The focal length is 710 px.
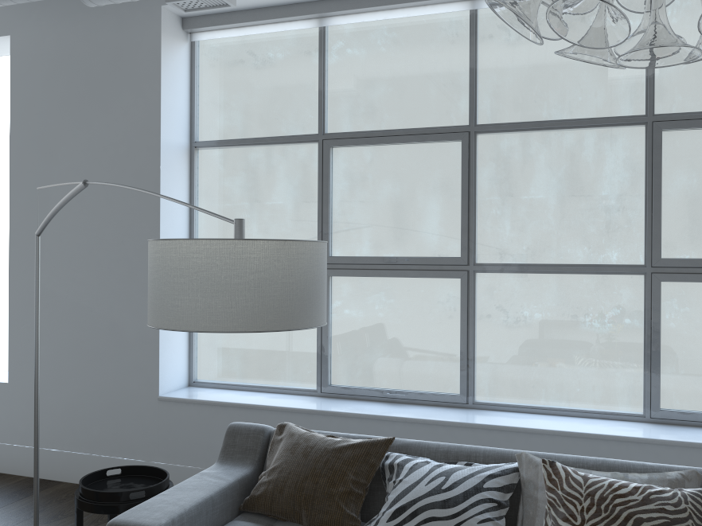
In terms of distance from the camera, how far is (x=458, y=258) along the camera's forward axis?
155 inches

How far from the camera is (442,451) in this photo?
9.26ft

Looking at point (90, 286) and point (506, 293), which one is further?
point (506, 293)

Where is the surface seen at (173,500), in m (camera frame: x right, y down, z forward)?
(-0.65, 0.87, 2.58)

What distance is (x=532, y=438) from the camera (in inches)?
138

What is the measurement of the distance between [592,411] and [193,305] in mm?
2815

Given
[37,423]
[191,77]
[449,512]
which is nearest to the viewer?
[449,512]

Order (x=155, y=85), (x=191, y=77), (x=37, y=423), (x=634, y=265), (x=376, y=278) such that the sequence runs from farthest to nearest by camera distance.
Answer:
(x=376, y=278)
(x=191, y=77)
(x=155, y=85)
(x=634, y=265)
(x=37, y=423)

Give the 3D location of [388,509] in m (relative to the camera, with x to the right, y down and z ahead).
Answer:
(0.14, 0.90, 2.57)

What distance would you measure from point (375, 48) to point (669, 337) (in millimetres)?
11886

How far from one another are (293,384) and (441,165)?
25.2ft

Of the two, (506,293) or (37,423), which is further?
(506,293)

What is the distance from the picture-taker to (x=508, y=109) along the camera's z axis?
20419 mm

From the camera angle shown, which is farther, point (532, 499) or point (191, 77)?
point (191, 77)

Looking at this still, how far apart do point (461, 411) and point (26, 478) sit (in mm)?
2815

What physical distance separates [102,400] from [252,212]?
11643 mm

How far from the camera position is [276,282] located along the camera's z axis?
1.54 m

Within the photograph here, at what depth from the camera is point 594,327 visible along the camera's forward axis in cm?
1967

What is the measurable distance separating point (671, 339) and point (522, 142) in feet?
24.1

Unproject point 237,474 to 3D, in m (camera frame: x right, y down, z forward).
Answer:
(-0.47, 0.87, 2.90)

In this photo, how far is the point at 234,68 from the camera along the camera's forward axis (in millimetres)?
16758

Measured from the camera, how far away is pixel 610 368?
2017cm

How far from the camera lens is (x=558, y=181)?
19358mm
